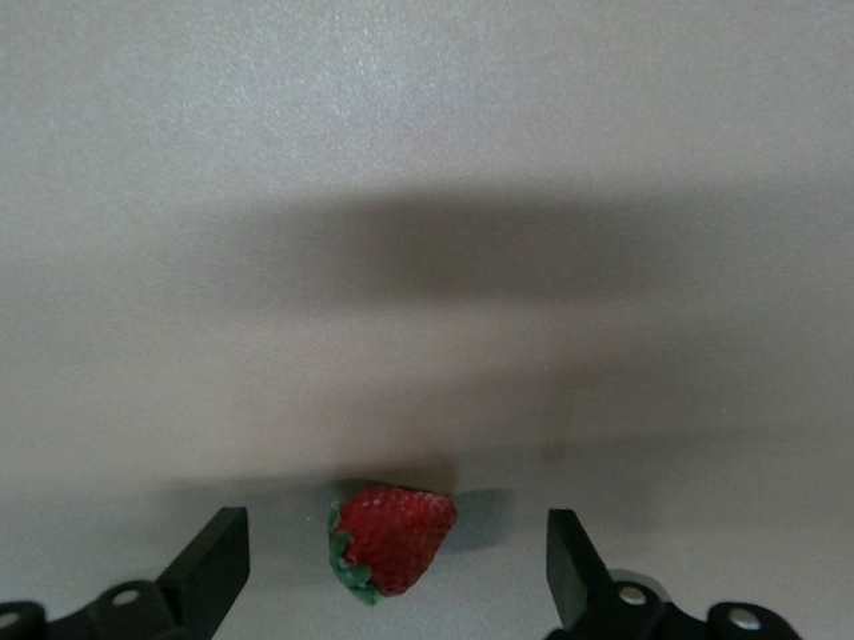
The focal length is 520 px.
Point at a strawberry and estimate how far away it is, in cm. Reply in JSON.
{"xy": [391, 540], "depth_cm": 14.0}
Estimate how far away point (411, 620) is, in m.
0.17
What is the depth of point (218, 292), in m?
0.14
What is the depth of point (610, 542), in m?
0.16
